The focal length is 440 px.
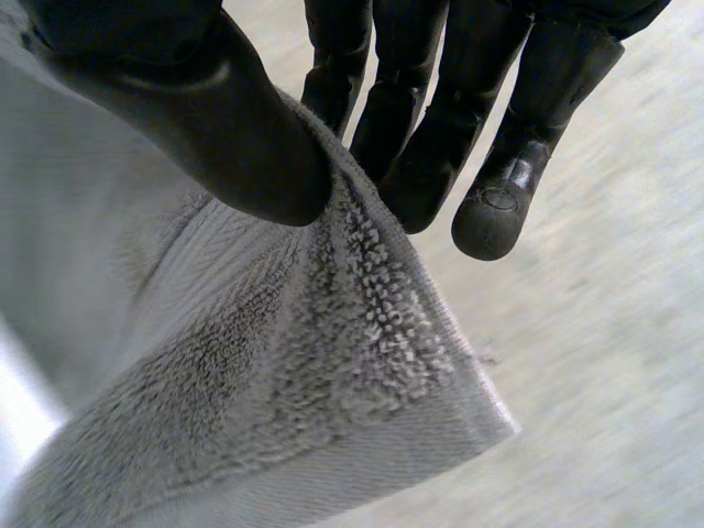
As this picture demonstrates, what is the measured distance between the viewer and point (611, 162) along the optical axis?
0.544 meters

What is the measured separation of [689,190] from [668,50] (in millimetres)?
187

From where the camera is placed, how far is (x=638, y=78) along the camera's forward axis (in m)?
0.552

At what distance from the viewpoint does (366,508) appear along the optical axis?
20.75 inches

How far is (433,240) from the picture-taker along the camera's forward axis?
564 millimetres

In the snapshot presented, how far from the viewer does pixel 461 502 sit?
51.5 cm

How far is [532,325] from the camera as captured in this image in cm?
53.3

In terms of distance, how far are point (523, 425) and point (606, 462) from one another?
3.94 inches

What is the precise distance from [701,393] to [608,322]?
123 mm

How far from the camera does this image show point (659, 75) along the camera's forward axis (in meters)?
0.548

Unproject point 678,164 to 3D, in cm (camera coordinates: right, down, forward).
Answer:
(40.8, -11.9, 53.1)

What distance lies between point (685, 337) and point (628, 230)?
5.50 inches

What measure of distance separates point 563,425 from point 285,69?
597 mm

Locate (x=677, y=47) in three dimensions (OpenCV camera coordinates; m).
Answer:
(0.420, -0.272, 0.549)

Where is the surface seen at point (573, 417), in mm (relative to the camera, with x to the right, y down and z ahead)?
(269, 187, 512)

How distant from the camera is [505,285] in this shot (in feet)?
1.783

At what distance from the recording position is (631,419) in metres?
0.503

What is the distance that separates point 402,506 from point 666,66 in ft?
2.115
